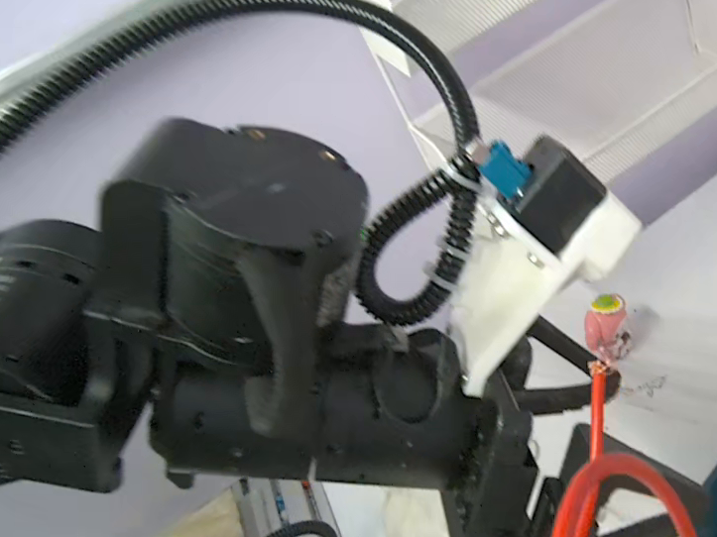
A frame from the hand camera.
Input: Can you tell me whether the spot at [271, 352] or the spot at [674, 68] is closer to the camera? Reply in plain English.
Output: The spot at [271, 352].
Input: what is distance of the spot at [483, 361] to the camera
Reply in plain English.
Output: Roughly 248 mm from the viewpoint.
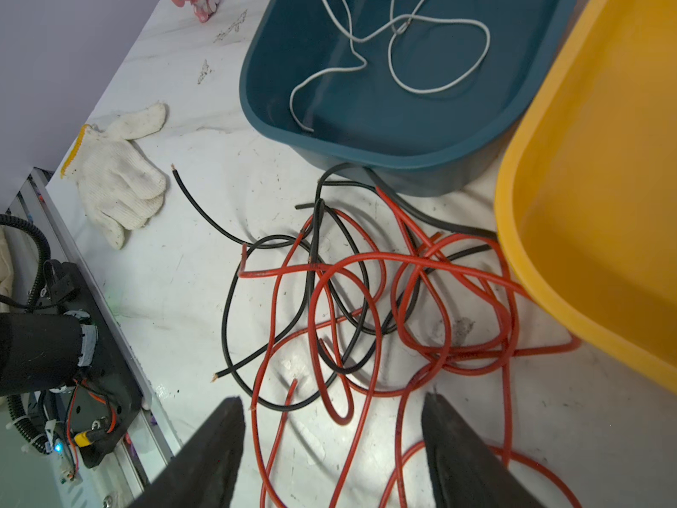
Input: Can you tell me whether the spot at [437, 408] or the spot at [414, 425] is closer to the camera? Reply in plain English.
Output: The spot at [437, 408].
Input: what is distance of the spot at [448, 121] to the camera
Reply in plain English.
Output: Roughly 185 mm from the viewpoint.
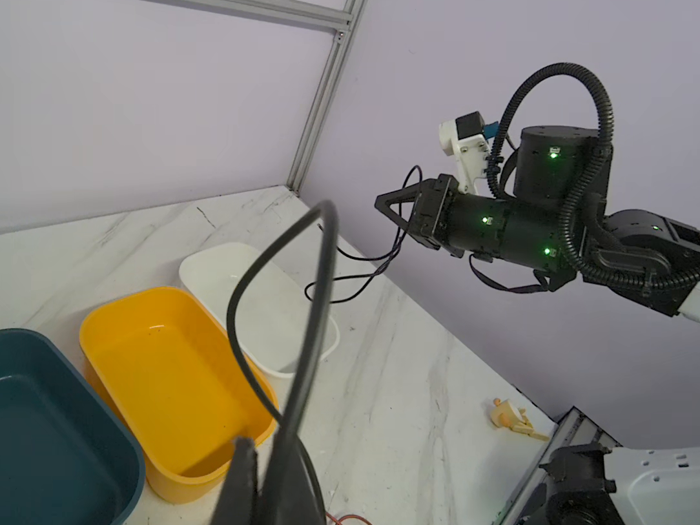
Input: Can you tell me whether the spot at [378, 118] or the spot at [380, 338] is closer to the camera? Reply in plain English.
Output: The spot at [380, 338].
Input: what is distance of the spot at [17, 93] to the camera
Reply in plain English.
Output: Roughly 524 mm from the viewpoint.
